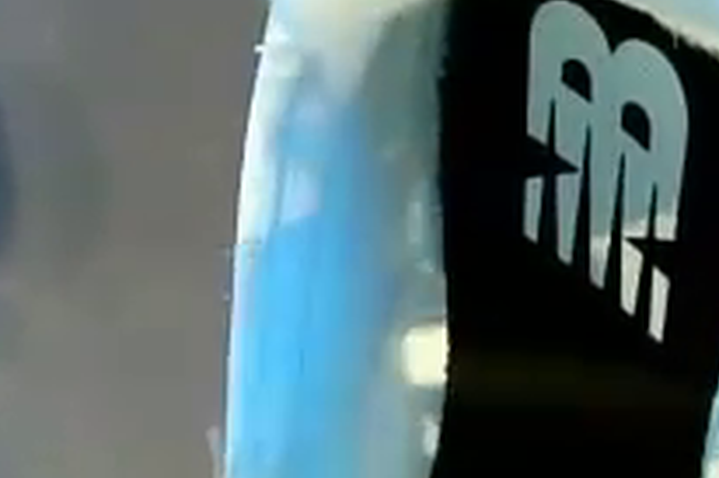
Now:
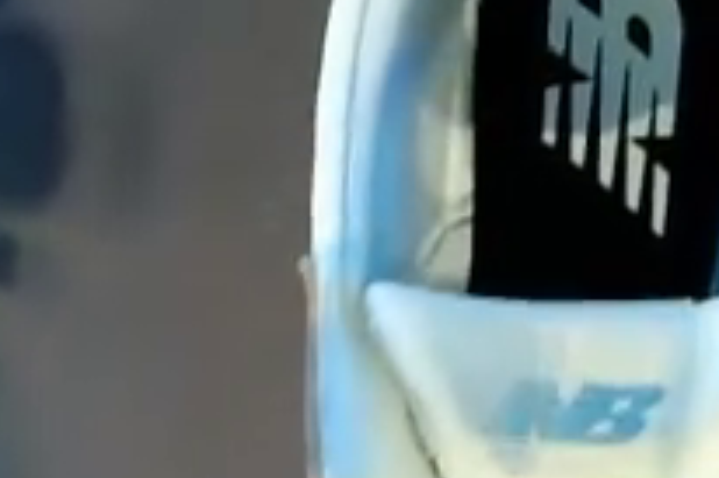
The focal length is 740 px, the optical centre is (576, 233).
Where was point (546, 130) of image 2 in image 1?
[527, 225]
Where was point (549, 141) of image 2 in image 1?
[532, 236]
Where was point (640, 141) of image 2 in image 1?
[636, 242]
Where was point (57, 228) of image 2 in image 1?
[12, 280]
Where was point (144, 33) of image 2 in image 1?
[82, 73]
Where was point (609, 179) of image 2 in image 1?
[601, 279]
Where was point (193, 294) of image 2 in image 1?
[156, 350]
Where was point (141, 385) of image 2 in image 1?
[111, 438]
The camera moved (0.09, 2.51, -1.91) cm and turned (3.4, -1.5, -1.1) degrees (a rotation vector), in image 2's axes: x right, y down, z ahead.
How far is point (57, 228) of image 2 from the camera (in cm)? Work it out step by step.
Same point in image 1: (12, 280)
Lens distortion: too large to triangulate
Depth by eye ≈ 21.7 cm
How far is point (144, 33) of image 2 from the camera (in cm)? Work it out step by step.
Same point in image 1: (82, 73)
Lens distortion: too large to triangulate
Depth by eye ≈ 19.6 cm
